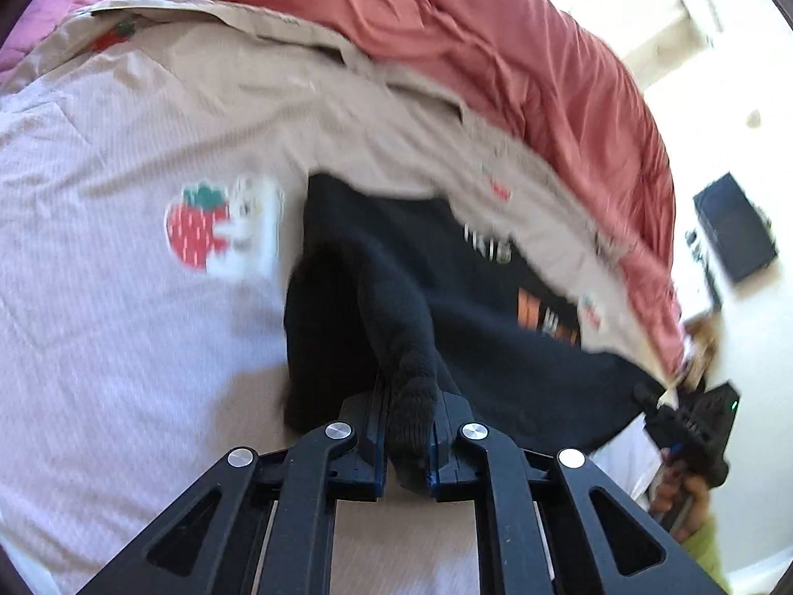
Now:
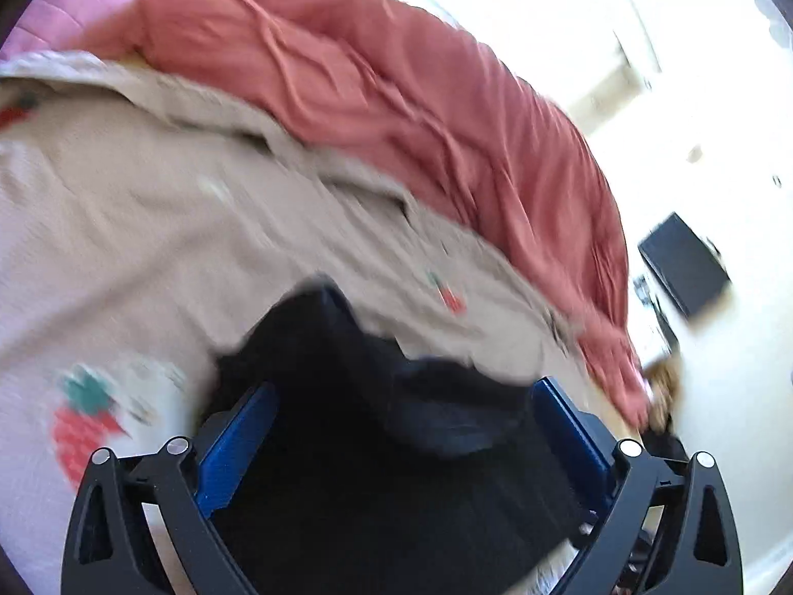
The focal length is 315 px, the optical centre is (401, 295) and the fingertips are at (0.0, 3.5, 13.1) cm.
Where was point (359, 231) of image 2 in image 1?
[420, 124]
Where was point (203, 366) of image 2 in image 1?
[299, 186]
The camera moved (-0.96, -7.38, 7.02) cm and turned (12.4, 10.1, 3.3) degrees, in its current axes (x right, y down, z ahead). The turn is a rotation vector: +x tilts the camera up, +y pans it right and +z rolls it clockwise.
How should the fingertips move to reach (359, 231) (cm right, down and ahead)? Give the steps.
Match in image 1: (420, 124)
Lens distortion: too large to triangulate
Estimated depth: about 37.0 cm
Right of the camera: about -5.0 cm
Down from the camera: about -7.7 cm
From the fingertips = (right, down, depth) - fingertips = (-5.0, -7.7, 37.0) - (0.0, 3.5, 13.1) = (-5.0, -11.2, 23.9) cm
Between the fingers? no
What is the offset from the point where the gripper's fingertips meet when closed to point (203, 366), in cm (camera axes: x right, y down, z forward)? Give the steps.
Match in image 1: (299, 186)
Lens distortion: too large to triangulate
Estimated depth: about 15.6 cm
Right of the camera: about -11.7 cm
Down from the camera: about 4.2 cm
From the fingertips = (right, down, depth) - fingertips = (-11.7, 4.2, 15.6) - (0.0, 3.5, 13.1) = (-11.7, 0.7, 2.5) cm
Between the fingers? no
